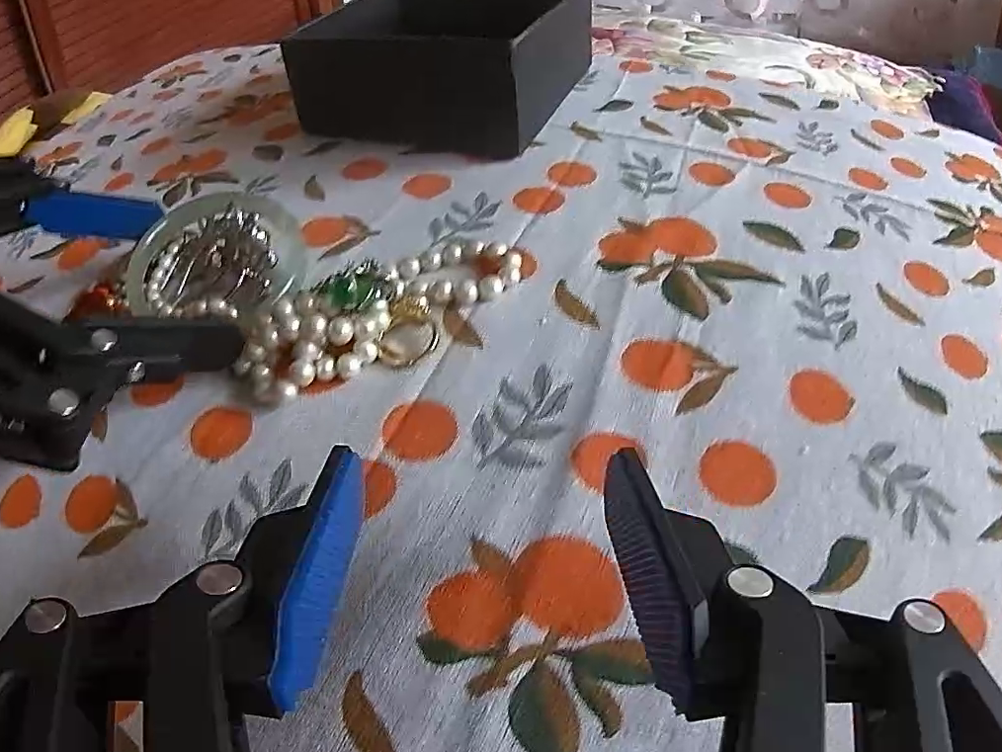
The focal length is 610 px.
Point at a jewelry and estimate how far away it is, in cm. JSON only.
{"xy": [330, 330], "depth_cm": 17.7}
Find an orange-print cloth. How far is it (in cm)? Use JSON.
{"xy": [852, 335], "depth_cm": 17.7}
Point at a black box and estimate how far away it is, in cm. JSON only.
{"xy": [435, 63], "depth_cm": 24.9}
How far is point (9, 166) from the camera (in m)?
0.179
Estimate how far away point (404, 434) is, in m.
0.166
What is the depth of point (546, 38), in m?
0.263
